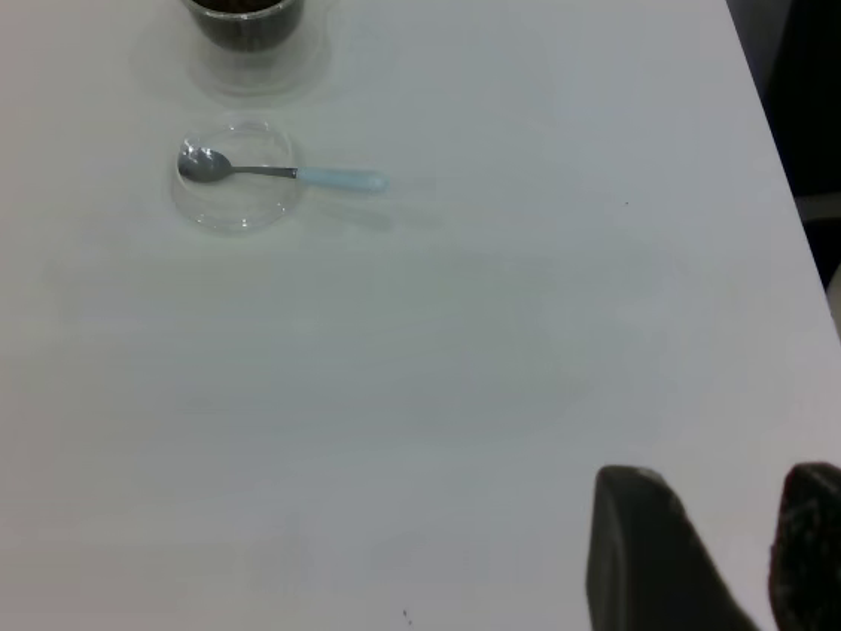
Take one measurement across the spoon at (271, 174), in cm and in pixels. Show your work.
Actual size ~ 13.3 cm
Endpoints: (177, 160), (382, 191)
Size in the image = sqrt((382 - 177)**2 + (191 - 160)**2) = 207 px
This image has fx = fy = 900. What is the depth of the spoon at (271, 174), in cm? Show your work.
Distance from the camera = focal length * actual size / size in the image = 900 * 13.3 / 207 = 57.8 cm
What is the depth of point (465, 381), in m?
0.51
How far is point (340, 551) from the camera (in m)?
0.46
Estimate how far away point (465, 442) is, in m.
0.49
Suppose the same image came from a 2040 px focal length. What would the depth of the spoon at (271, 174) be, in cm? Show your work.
Distance from the camera = focal length * actual size / size in the image = 2040 * 13.3 / 207 = 131.1 cm
